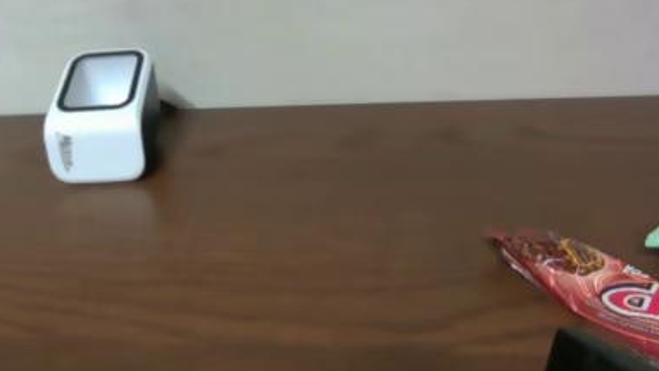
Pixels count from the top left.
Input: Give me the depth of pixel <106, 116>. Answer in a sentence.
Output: The distance between the lens and pixel <106, 116> is 0.459 meters.
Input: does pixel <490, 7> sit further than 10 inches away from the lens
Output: yes
